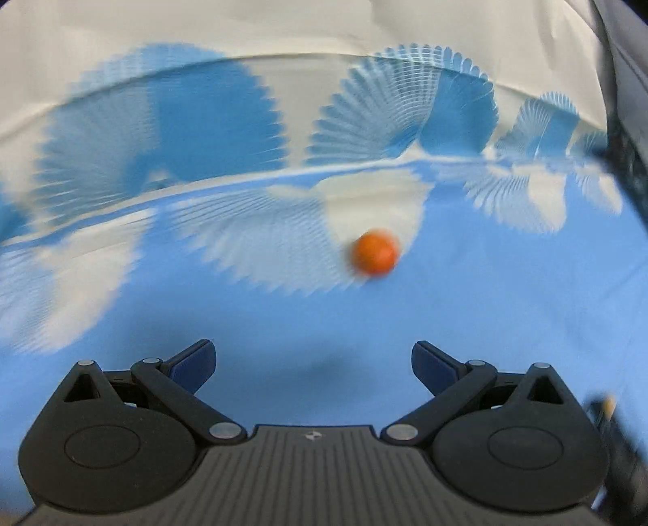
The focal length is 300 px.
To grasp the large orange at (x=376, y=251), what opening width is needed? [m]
around 0.041 metres
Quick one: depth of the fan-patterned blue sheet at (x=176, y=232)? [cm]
around 26.7 centimetres
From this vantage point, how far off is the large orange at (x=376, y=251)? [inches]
around 9.6 inches
